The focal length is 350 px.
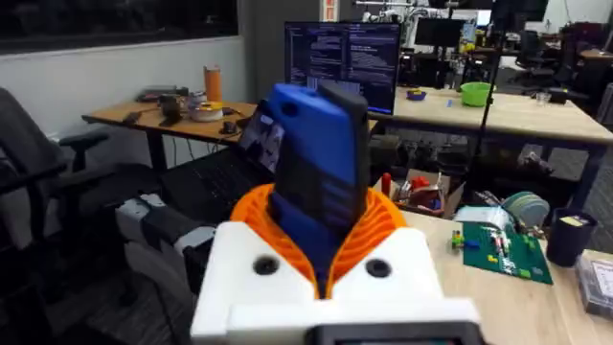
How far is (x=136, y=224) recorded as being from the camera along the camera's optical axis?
0.508 metres

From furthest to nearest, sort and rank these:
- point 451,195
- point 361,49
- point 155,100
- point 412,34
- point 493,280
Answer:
point 412,34
point 155,100
point 361,49
point 451,195
point 493,280

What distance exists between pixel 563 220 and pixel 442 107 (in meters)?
1.654

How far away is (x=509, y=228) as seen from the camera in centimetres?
87.4

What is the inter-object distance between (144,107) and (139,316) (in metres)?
1.206

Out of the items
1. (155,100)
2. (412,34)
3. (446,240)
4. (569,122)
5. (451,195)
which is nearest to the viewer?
(446,240)

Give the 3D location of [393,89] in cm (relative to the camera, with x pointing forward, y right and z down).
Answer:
(142.5, 33.5, -31.7)

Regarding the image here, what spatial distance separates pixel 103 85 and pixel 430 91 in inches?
90.56

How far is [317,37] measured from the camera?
158.3 centimetres

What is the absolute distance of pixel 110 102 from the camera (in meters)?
2.318

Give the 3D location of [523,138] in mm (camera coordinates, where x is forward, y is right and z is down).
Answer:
(1912, 1163, -159)

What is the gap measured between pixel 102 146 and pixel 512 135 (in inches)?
99.20

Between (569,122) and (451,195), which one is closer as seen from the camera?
(451,195)

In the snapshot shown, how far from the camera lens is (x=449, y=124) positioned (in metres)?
2.007

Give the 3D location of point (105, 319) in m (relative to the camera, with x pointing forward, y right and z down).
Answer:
(1.724, -1.010, 0.750)

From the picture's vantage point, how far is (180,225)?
1.559 feet

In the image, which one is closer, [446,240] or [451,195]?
[446,240]

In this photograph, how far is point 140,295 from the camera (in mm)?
1866

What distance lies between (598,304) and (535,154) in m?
2.265

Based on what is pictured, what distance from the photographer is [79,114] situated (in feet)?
7.051

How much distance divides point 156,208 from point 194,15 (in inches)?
110.83

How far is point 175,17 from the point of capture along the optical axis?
273.3 centimetres

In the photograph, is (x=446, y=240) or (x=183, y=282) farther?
(x=446, y=240)
